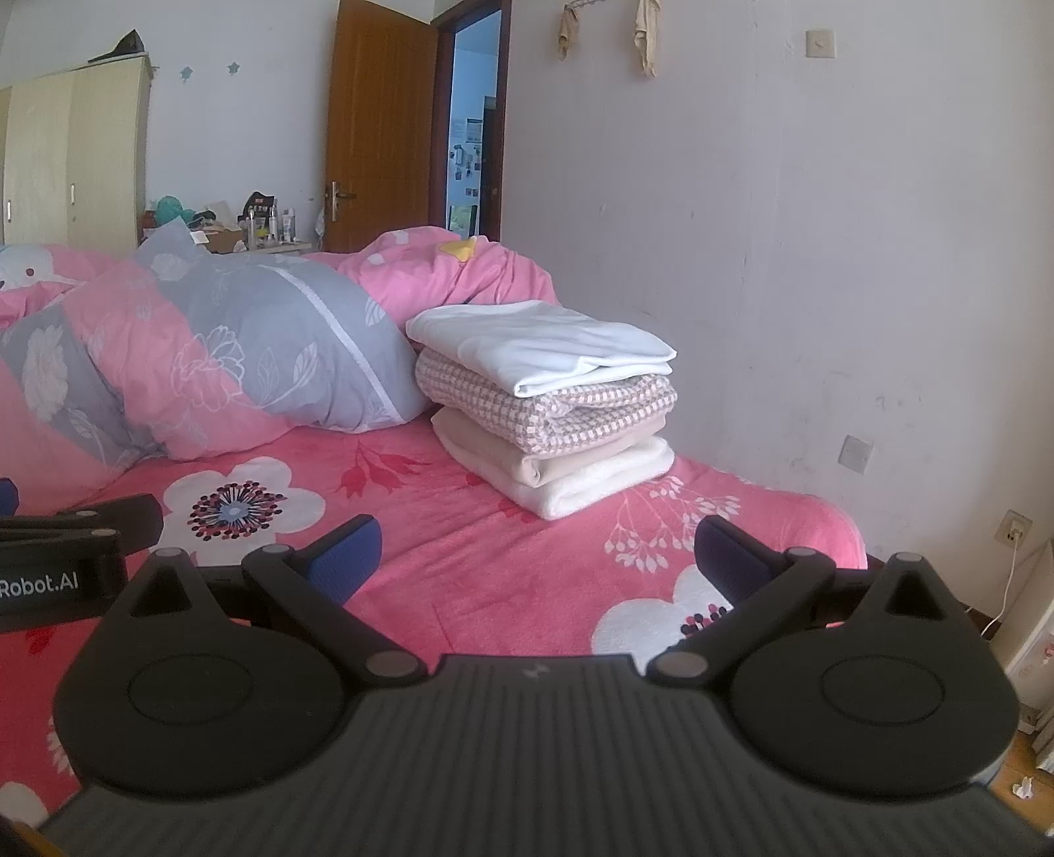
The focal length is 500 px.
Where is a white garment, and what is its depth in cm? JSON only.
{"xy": [528, 346], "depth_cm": 55.9}
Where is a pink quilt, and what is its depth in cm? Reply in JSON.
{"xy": [477, 575], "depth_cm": 48.7}
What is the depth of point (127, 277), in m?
0.586
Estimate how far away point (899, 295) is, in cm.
92.6
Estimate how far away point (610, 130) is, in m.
1.471
